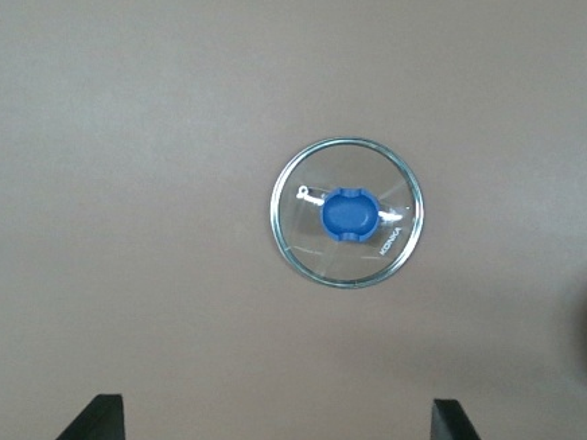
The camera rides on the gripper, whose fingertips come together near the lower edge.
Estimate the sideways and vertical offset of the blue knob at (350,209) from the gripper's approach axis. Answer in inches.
right 2.0, up 2.0
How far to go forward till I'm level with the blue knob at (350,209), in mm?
388
